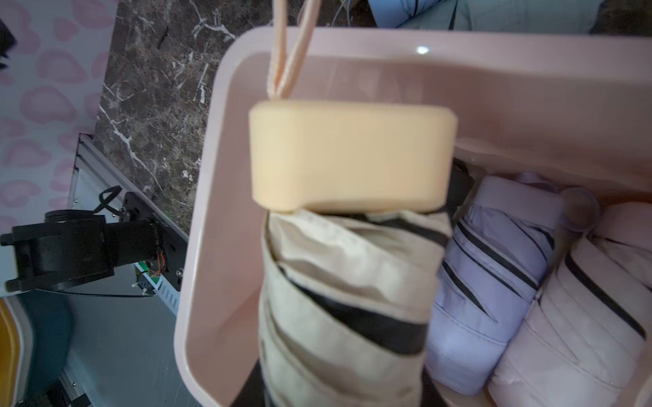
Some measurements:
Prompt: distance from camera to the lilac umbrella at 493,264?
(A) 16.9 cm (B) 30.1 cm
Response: (A) 16.9 cm

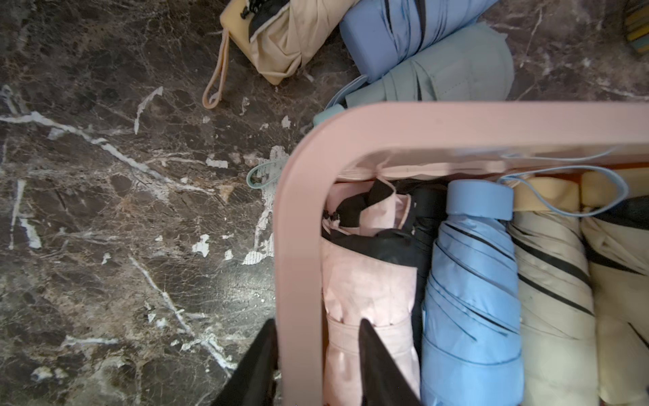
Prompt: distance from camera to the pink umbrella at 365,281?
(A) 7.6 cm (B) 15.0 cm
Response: (B) 15.0 cm

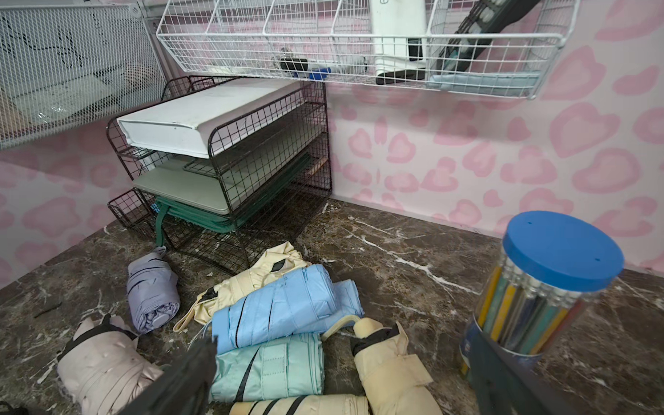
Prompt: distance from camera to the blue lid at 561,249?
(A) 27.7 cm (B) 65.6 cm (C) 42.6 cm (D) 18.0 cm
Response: (D) 18.0 cm

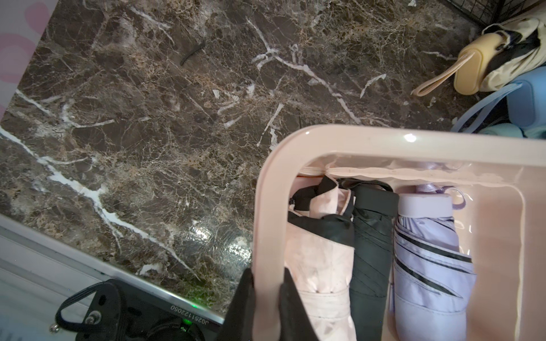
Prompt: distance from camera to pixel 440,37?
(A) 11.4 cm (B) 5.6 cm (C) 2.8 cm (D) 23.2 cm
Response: (D) 23.2 cm

